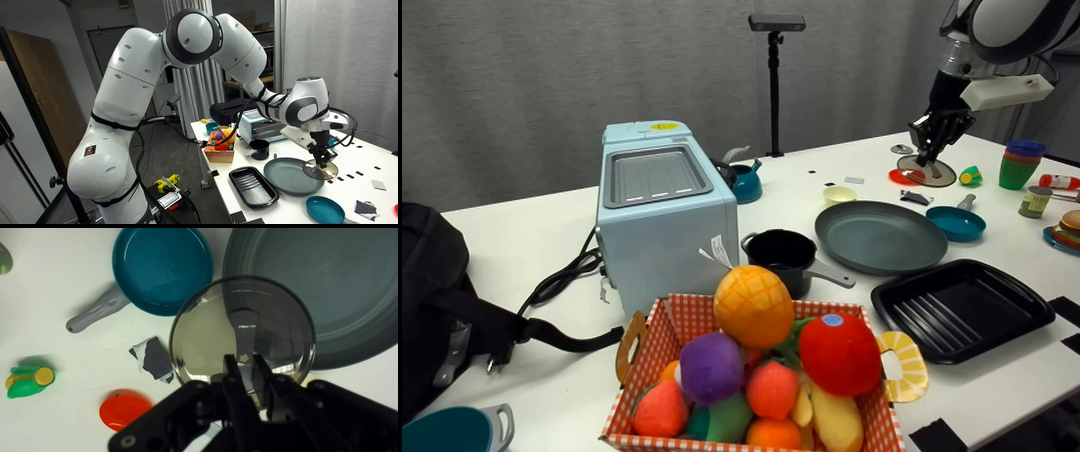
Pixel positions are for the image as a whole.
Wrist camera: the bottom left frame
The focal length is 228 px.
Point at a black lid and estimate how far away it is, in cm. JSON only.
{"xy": [220, 330], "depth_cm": 17.5}
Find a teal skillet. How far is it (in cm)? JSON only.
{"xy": [163, 269], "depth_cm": 28.1}
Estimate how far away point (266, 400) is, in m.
0.135
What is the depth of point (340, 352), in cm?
31.2
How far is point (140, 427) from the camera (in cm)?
9.1
